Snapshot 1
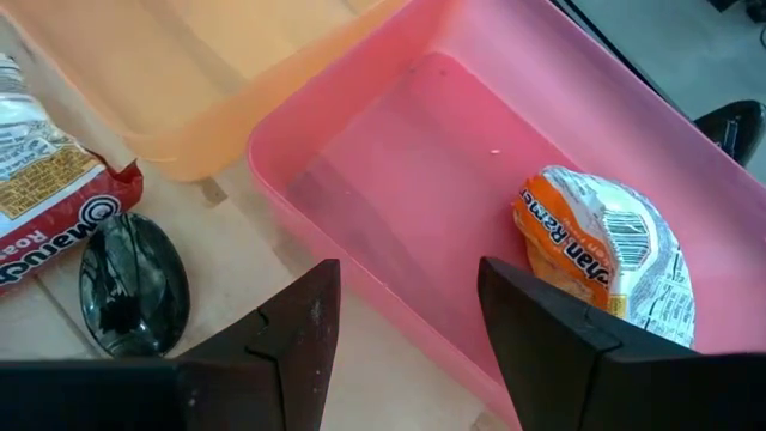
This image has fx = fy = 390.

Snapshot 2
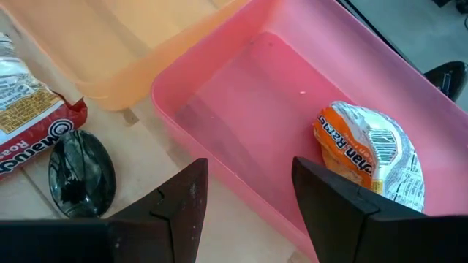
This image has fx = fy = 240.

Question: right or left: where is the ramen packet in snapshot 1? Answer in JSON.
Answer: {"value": "right"}

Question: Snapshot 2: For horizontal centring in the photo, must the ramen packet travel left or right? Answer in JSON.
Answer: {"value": "left"}

